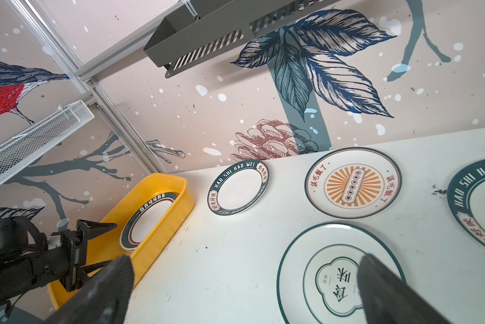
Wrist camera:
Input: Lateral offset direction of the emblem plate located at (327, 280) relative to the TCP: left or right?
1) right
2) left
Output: 1)
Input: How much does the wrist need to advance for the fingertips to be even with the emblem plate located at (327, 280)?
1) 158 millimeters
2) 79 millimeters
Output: 1)
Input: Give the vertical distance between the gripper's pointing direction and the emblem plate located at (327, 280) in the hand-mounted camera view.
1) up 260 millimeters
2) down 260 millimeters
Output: 2)
